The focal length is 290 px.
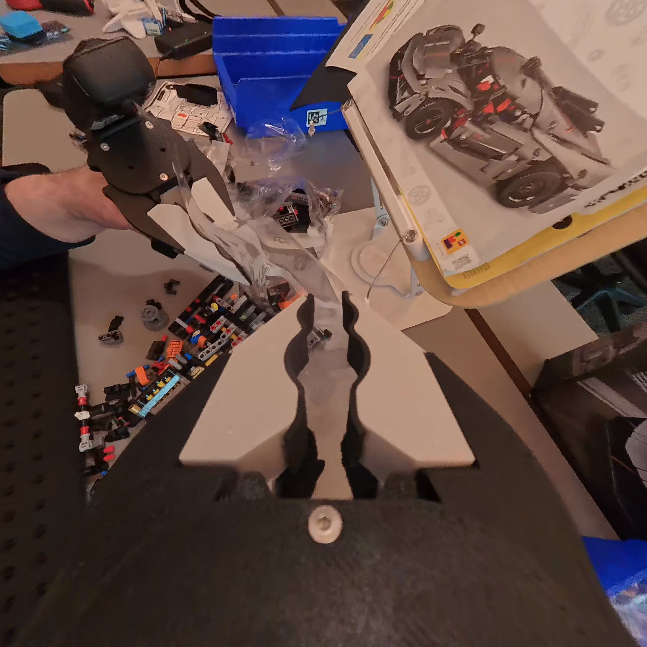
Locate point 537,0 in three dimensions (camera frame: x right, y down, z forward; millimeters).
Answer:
(157, -236, 209)

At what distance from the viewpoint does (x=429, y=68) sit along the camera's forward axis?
0.257 meters

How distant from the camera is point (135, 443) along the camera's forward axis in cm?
6.7

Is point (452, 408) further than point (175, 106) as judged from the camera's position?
No

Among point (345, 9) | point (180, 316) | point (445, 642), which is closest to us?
point (445, 642)

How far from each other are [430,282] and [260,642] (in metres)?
0.247

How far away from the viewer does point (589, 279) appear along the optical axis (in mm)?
1204

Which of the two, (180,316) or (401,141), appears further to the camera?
(180,316)

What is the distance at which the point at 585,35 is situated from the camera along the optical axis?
0.630 feet

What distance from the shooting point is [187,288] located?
401mm

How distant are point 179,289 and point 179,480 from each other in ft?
1.271

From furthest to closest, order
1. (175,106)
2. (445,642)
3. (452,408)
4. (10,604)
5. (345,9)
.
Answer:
(345,9) → (175,106) → (10,604) → (452,408) → (445,642)

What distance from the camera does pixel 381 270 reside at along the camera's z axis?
437mm

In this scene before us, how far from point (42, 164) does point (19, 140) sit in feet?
0.245

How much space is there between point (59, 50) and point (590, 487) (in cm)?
110.2

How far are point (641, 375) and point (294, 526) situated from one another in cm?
36.1

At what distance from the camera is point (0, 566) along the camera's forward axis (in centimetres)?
24.5

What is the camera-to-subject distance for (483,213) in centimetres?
21.5

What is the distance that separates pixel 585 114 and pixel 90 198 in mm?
401

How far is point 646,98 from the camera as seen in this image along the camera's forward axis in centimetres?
17.0

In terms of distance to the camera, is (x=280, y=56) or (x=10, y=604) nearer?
(x=10, y=604)

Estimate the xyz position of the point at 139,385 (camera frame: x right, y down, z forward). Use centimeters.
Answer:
(-21.1, 7.1, 33.6)

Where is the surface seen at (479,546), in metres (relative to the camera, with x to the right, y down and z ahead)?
(0.025, 0.036, 0.046)
